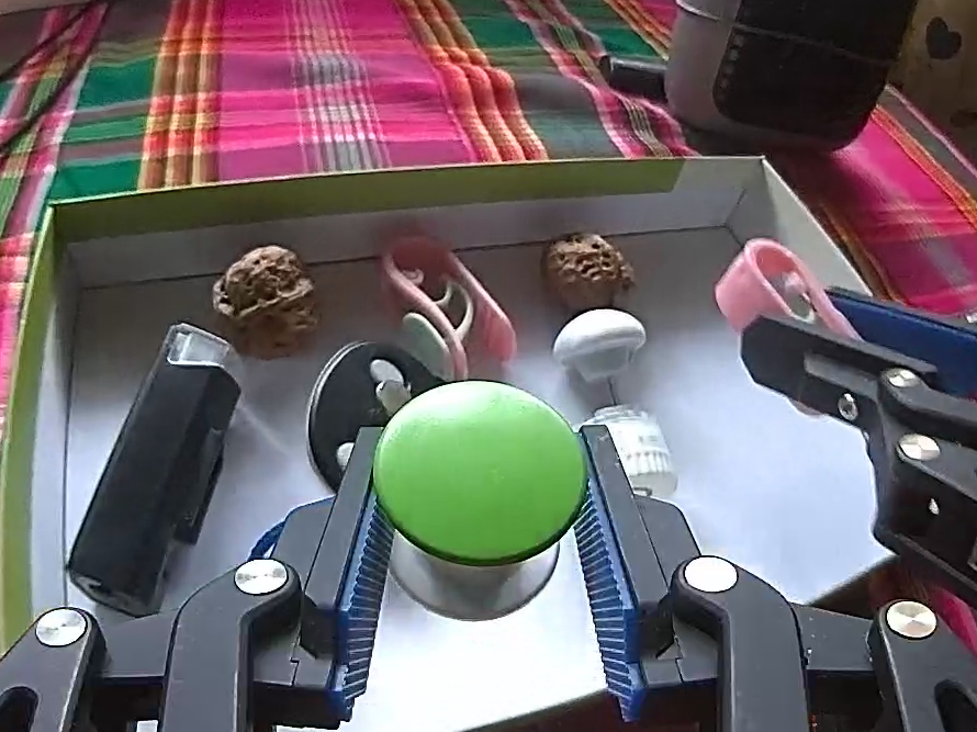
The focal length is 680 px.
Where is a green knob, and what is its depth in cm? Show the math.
Pixel: (479, 471)
Edge pixels: (387, 427), (572, 520)
Size in the image = sqrt((572 - 387)**2 + (520 - 427)**2) = 207 px
Real size ~ 3.2 cm
Distance from the camera = focal length * real size / size in the image = 680 * 3.2 / 207 = 10.5 cm
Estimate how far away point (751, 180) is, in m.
0.239
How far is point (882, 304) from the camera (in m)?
0.153
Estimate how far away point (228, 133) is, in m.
0.245
